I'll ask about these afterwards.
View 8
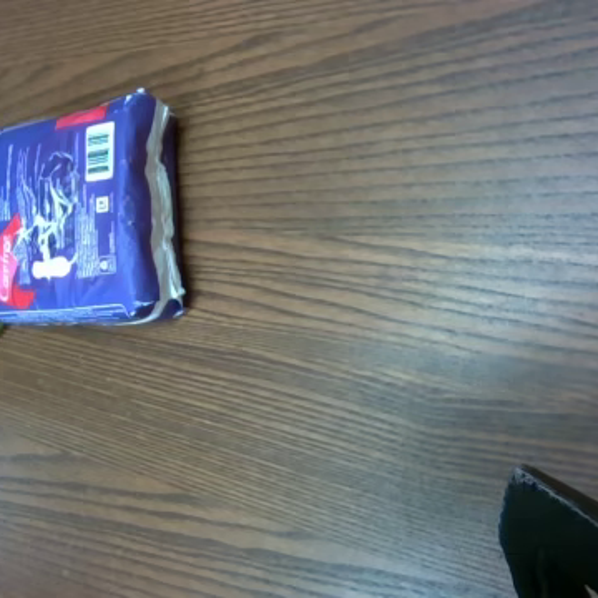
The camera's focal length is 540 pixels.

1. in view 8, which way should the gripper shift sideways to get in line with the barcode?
left
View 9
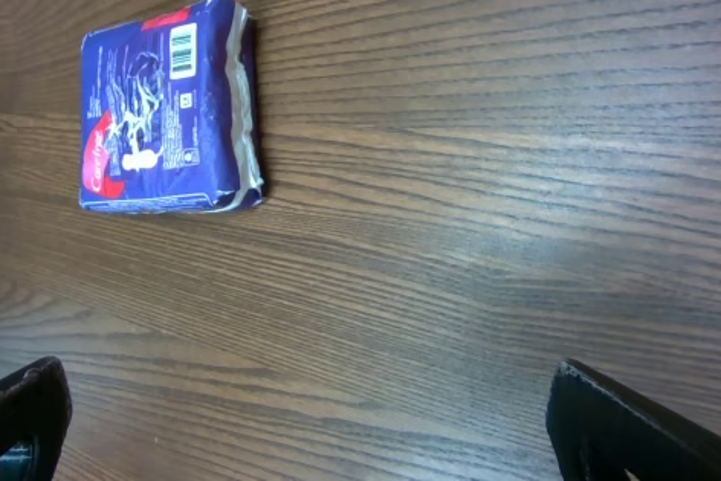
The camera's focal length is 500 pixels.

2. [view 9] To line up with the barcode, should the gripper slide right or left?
left
